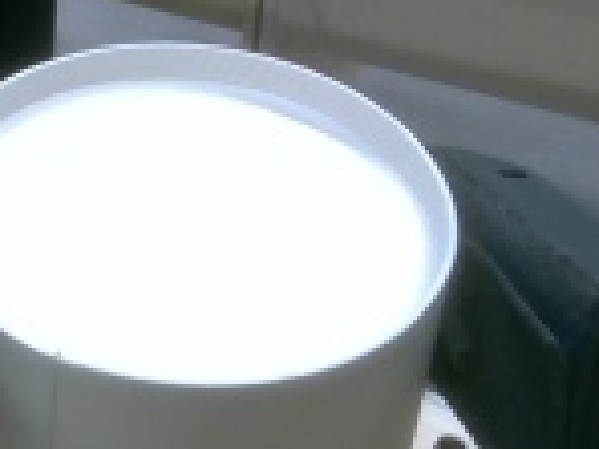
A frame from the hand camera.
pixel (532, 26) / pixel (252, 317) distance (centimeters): 150
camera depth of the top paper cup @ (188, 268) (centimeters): 8
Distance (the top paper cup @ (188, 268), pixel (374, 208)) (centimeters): 2
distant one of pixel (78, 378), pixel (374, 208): pixel (374, 208)
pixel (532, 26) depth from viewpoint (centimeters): 150
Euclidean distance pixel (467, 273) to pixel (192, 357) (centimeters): 3
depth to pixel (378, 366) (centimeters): 8
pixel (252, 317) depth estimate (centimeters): 8
